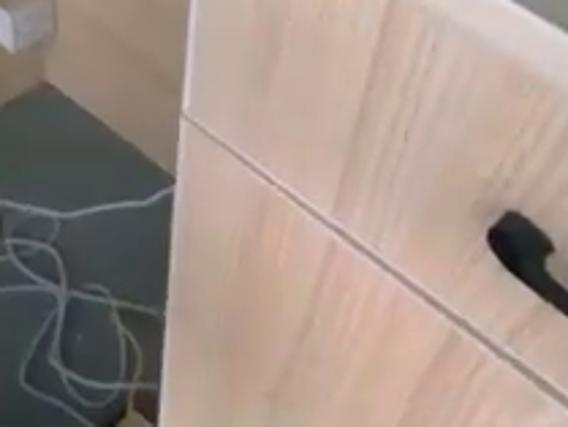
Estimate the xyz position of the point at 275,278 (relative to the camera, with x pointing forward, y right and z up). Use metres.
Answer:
(0.462, -0.003, -0.034)

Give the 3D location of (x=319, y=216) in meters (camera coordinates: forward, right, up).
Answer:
(0.418, 0.017, -0.002)

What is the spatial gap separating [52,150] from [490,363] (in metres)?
1.064

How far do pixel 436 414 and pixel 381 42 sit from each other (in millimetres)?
209

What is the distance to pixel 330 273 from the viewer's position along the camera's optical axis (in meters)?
0.434

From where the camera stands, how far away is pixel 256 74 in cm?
38.5

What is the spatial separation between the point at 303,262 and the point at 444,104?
14.1 cm

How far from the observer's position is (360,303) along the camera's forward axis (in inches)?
17.11

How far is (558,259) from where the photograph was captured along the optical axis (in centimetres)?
33.5

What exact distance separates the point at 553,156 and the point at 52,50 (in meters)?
1.174

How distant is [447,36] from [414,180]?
0.073m

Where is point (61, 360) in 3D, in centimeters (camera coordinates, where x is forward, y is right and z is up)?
(115.7, -28.5, -19.1)

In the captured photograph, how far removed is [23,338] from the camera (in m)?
1.170

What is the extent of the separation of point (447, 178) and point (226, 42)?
0.111 m

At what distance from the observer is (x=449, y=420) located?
445mm

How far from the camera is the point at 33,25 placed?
1.304 meters

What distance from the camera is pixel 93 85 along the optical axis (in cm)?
134.6

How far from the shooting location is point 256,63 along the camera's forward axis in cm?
37.9
